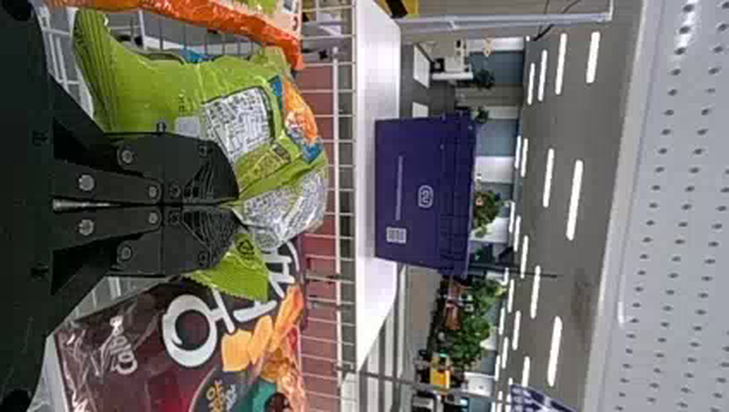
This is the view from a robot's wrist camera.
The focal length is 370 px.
[request] Can you tell me which is farther away, the spot at pixel (614, 215) or the spot at pixel (363, 157)?
[reply] The spot at pixel (363, 157).
[request] Can you tell me which is farther away, the spot at pixel (442, 124) or the spot at pixel (214, 304)?
[reply] The spot at pixel (442, 124).
[request] Can you tell me which is farther away, the spot at pixel (683, 172) or the spot at pixel (372, 157)?
[reply] The spot at pixel (372, 157).
